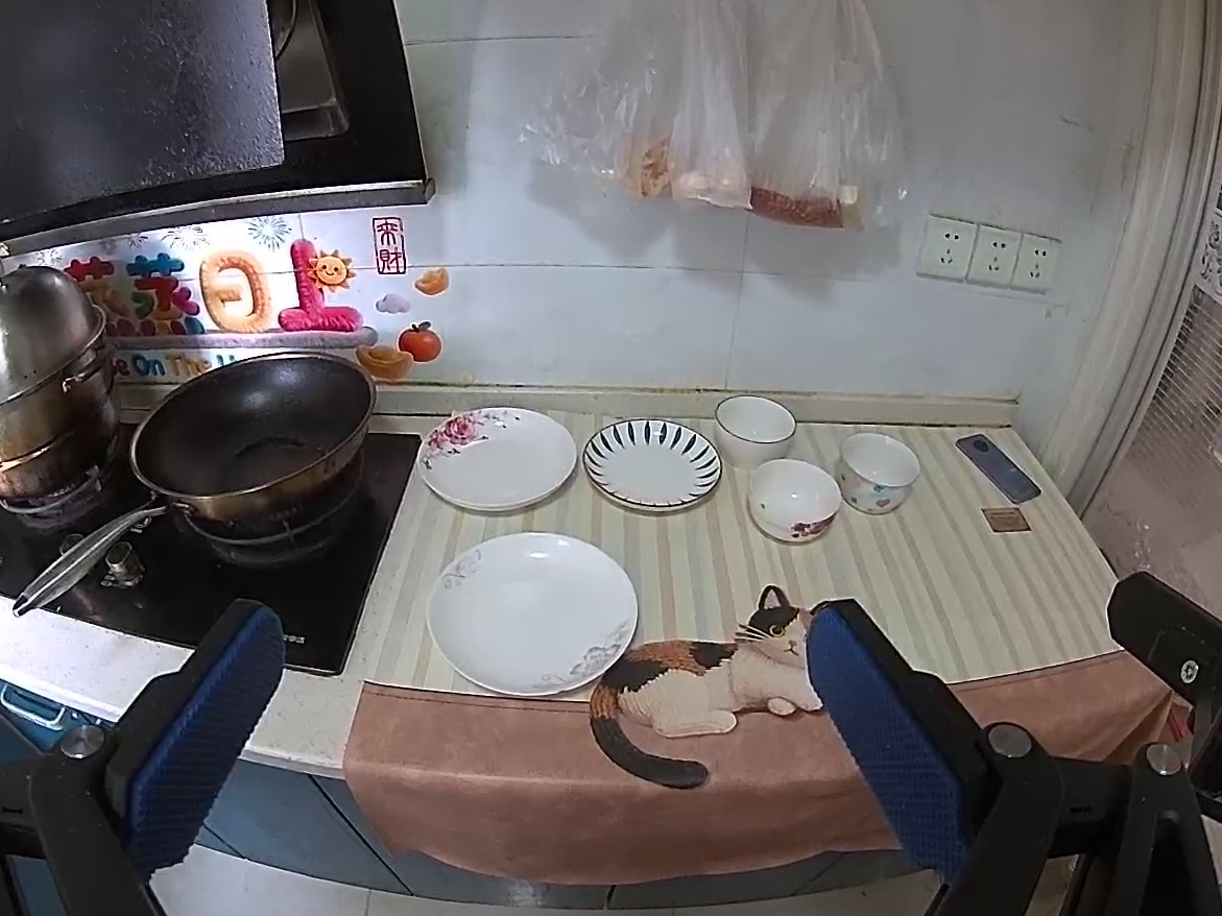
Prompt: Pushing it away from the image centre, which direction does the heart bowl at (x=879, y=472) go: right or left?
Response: right

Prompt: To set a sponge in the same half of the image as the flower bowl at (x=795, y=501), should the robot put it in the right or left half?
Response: right

